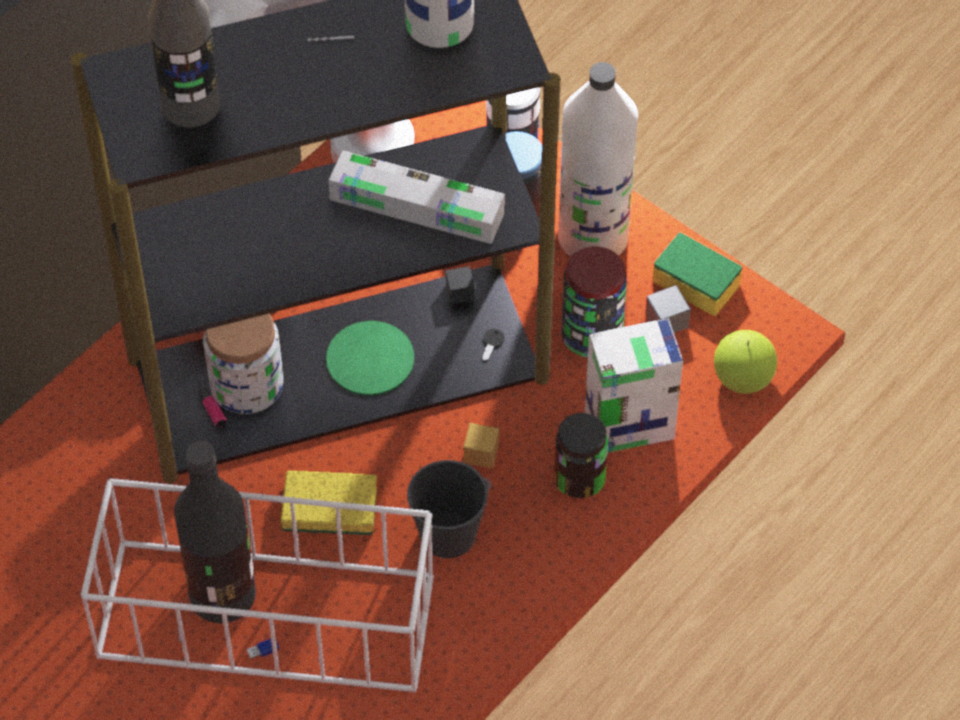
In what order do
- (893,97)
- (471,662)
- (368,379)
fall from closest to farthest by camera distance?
(471,662), (368,379), (893,97)

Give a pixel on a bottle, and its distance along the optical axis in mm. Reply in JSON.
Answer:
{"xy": [597, 164], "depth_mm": 3204}

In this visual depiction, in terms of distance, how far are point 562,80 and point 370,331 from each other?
1407 mm

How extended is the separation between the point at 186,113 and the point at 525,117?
2.325 feet

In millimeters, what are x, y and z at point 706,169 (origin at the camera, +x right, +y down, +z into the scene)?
(372, -313, 4497)

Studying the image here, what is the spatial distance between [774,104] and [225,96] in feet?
6.351

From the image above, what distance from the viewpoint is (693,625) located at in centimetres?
402.2

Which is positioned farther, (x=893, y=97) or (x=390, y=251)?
(x=893, y=97)

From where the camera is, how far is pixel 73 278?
3.711 meters

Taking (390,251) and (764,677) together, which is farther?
(764,677)

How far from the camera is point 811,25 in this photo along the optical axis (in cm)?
467.2

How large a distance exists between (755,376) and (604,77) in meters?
0.396

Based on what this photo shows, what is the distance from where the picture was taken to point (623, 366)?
121.37 inches

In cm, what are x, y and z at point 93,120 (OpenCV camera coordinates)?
(-40.9, -25.3, 289.7)

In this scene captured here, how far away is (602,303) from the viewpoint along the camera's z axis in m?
3.190

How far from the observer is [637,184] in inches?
176.37

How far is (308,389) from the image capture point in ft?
10.667

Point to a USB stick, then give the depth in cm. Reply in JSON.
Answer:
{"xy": [262, 649], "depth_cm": 305.6}

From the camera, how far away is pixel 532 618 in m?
3.089
